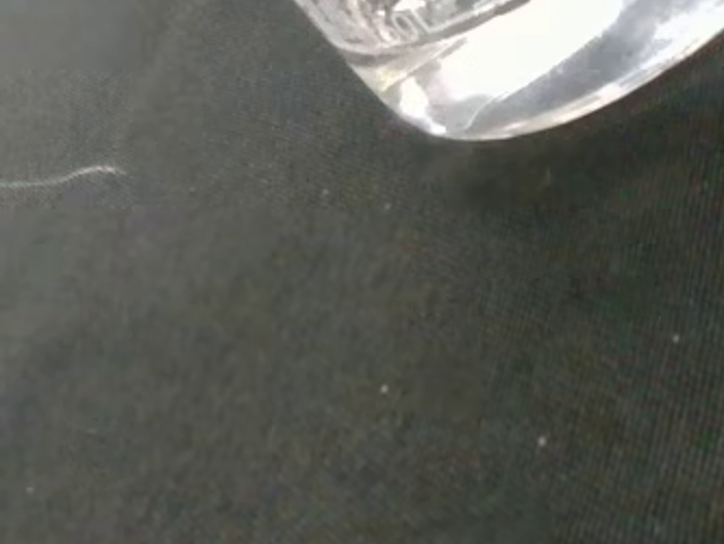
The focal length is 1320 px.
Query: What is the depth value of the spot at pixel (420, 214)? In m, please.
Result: 0.160 m
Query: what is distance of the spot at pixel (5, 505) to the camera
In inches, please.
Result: 6.9 in
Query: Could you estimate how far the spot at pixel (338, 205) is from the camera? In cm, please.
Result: 17.4 cm
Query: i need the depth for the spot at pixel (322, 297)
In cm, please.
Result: 16.1 cm
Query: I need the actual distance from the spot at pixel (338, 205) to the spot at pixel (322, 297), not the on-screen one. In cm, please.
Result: 1.7 cm
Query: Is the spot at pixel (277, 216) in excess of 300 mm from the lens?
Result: No
